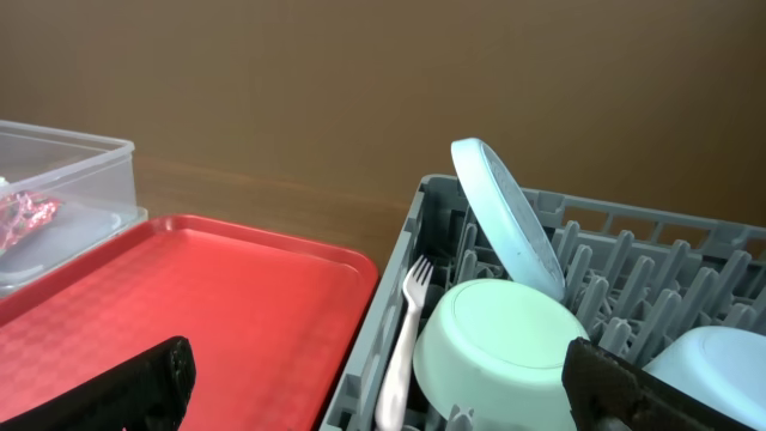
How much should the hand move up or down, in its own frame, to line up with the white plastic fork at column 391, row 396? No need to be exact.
down: 5 inches
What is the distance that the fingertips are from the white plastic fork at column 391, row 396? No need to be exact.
7 inches
